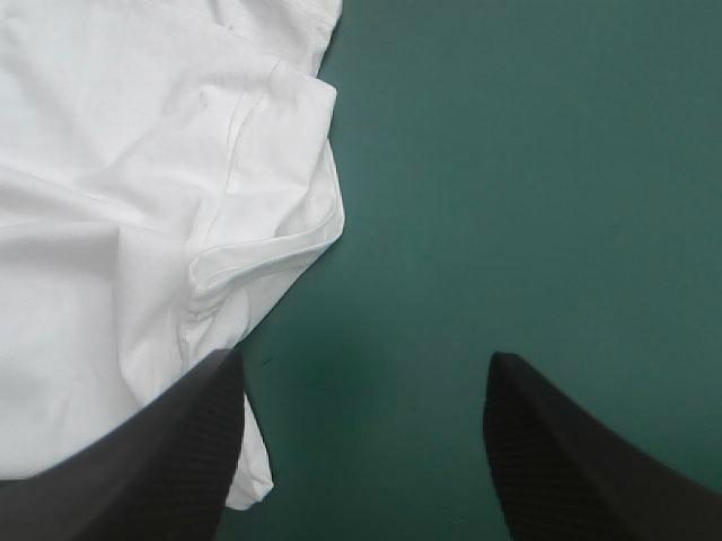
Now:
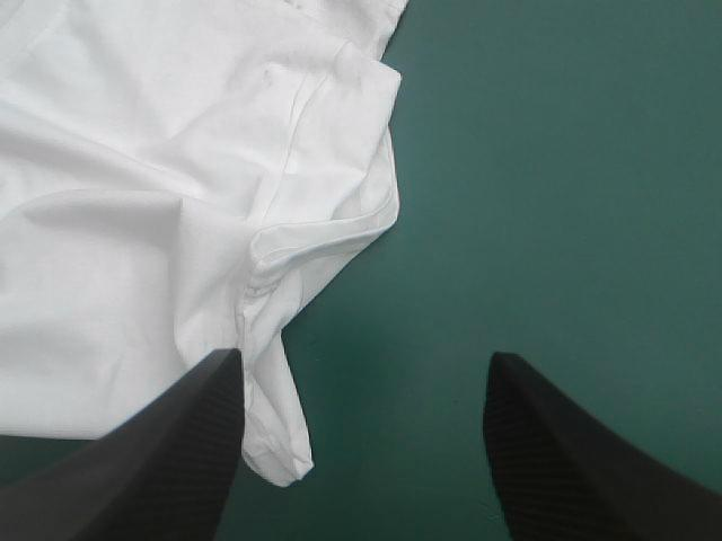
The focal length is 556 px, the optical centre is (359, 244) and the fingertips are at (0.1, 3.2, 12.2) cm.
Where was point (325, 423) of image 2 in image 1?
[284, 441]
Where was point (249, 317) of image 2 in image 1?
[192, 342]
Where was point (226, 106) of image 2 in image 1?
[162, 131]
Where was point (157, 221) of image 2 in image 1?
[96, 251]
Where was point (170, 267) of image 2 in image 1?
[114, 297]
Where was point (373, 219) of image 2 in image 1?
[319, 233]
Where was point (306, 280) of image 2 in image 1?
[253, 299]
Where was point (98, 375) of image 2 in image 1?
[47, 412]
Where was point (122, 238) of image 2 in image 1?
[63, 271]
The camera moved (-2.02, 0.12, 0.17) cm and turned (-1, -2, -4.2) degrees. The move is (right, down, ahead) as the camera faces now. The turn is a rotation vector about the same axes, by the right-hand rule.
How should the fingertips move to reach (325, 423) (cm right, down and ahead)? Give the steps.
Match in image 1: (284, 441)
Lens distortion: small
With the camera's turn undone = (284, 441) rotated by (1, 2, 4.2) degrees = (290, 424)
Parallax in x = 290 − 325 = -35 px
Pixels from centre = 290 − 359 = -69 px
Depth = (focal length × move right − pixels from centre × move ahead) ÷ parallax = (556 × (-2.02) − (-69) × 0.17) ÷ (-35) = (-1123.12 − (-11.73)) ÷ (-35) = -1111.39 ÷ (-35) = 31.8 cm
Right of the camera = (x − centre x) × depth ÷ focal length = (325 − 359) × 31.8 ÷ 556 = -1.9 cm
Down from the camera = (y − centre y) × depth ÷ focal length = (423 − 244) × 31.8 ÷ 556 = 10.2 cm
From the fingertips = (right, down, depth) − fingertips = (-1.9, 10.2, 31.8) − (0.1, 3.2, 12.2) = (-2.0, 7.0, 19.6) cm
Would closing now pinch that exact spot? no
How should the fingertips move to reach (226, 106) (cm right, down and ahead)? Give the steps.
Match in image 1: (162, 131)
Lens distortion: small
With the camera's turn undone = (162, 131) rotated by (1, 2, 4.2) degrees = (192, 109)
Parallax in x = 192 − 226 = -34 px
Pixels from centre = 192 − 359 = -167 px
Depth = (focal length × move right − pixels from centre × move ahead) ÷ parallax = (556 × (-2.02) − (-167) × 0.17) ÷ (-34) = (-1123.12 − (-28.39)) ÷ (-34) = -1094.73 ÷ (-34) = 32.2 cm
Right of the camera = (x − centre x) × depth ÷ focal length = (226 − 359) × 32.2 ÷ 556 = -7.7 cm
Down from the camera = (y − centre y) × depth ÷ focal length = (106 − 244) × 32.2 ÷ 556 = -8.0 cm
From the fingertips = (right, down, depth) − fingertips = (-7.7, -8.0, 32.2) − (0.1, 3.2, 12.2) = (-7.8, -11.2, 20.0) cm
Would closing now pinch that exact spot? no
